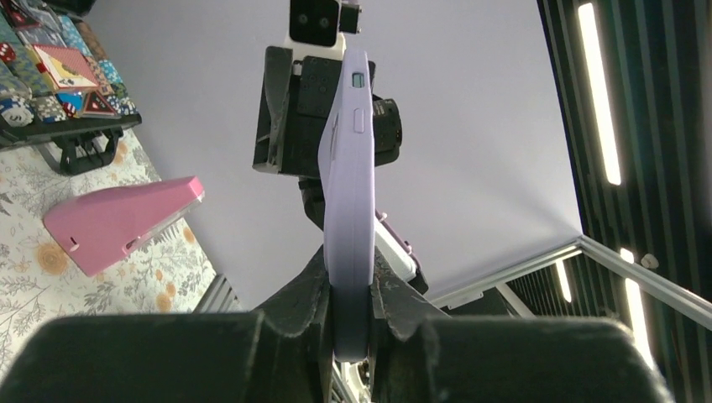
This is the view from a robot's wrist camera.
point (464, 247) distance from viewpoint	38 inches
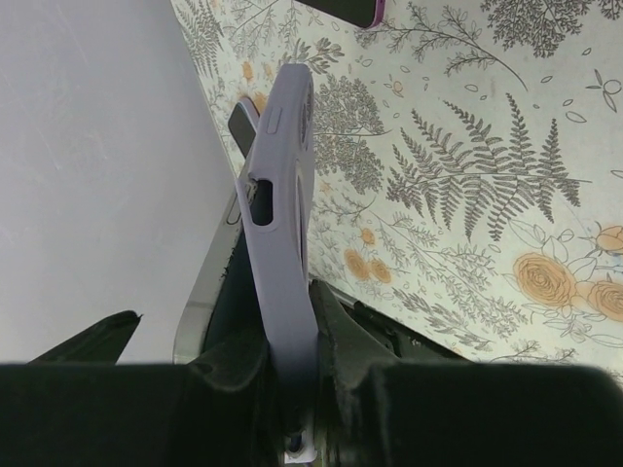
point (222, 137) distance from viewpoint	24 inches
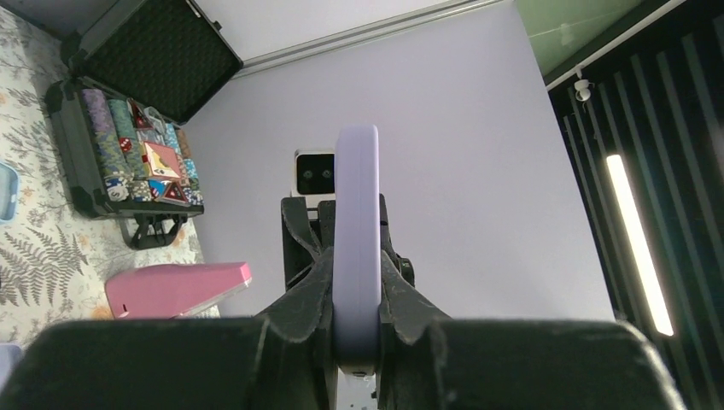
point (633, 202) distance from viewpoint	90 inches
